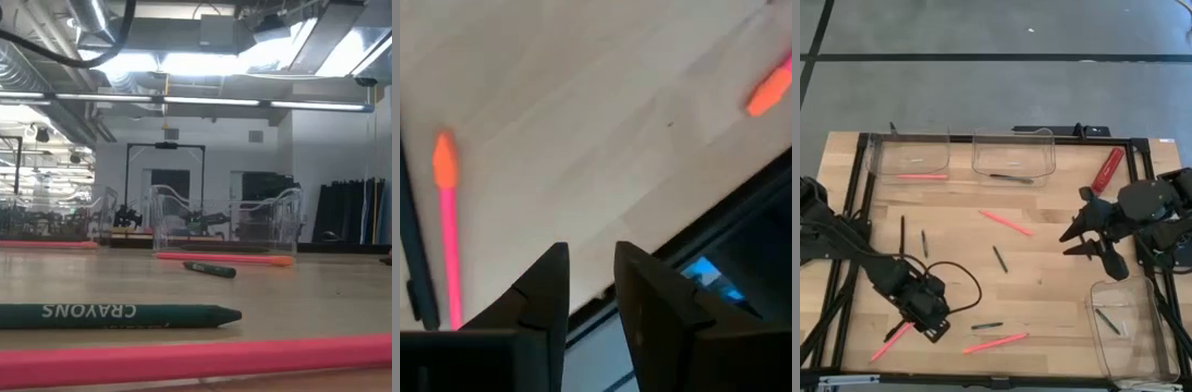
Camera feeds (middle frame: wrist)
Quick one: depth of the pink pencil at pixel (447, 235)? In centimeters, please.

Close to 17.5cm.

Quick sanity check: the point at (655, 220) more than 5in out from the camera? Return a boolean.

True

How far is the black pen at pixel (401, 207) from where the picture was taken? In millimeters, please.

I'd estimate 155mm.

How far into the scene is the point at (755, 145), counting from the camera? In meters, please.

Estimated at 0.225m.

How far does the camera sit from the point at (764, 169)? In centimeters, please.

Its depth is about 24.0cm.

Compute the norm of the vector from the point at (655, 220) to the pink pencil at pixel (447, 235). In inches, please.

roughly 5.0in

